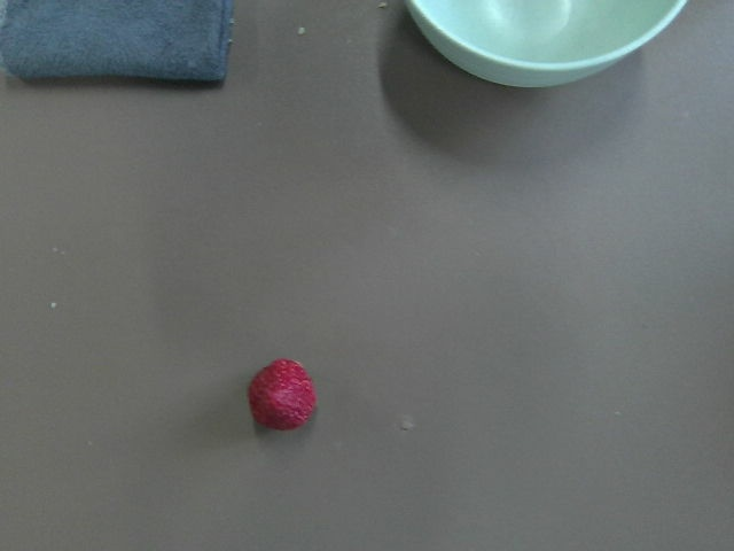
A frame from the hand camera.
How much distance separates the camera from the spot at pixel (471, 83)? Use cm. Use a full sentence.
The camera is separated from the spot at pixel (471, 83) by 27.6 centimetres.

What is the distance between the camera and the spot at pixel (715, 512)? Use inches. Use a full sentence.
Measured from the camera, the spot at pixel (715, 512) is 9.7 inches away.

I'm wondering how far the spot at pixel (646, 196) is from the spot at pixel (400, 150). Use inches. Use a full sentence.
Measured in 3D, the distance from the spot at pixel (400, 150) to the spot at pixel (646, 196) is 4.9 inches.

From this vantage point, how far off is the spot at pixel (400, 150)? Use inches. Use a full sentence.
The z-distance from the camera to the spot at pixel (400, 150) is 10.8 inches.

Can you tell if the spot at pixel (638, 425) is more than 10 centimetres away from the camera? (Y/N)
Y

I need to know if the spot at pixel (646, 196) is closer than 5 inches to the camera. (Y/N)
N

